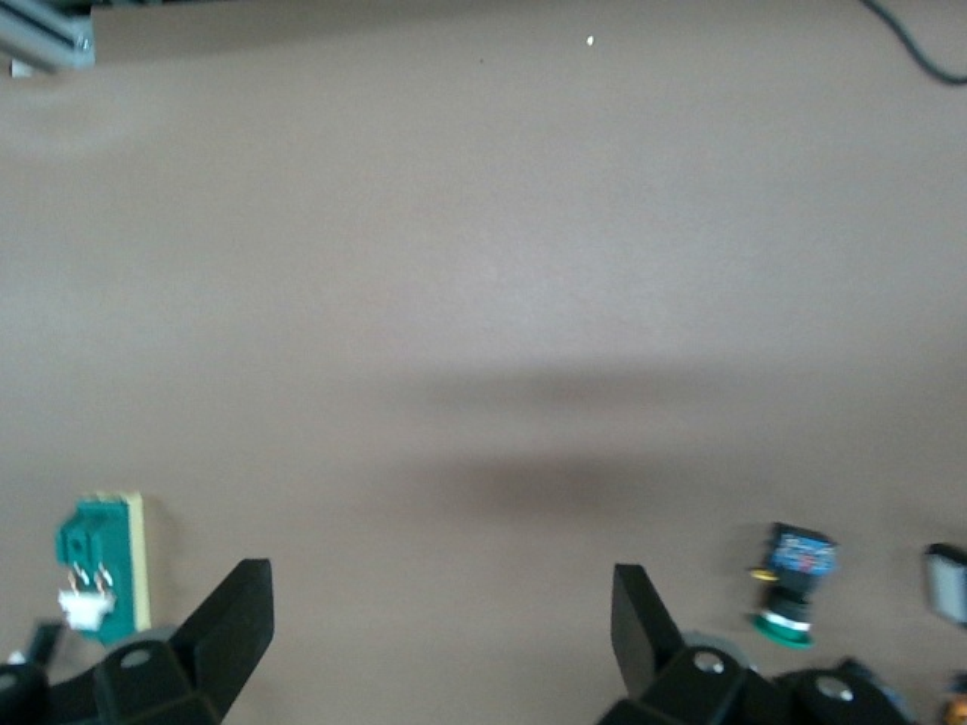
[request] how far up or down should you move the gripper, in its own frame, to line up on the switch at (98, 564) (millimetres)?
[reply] down by 134
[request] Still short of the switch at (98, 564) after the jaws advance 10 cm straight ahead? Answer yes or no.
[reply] Yes
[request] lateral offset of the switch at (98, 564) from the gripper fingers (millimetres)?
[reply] left by 297
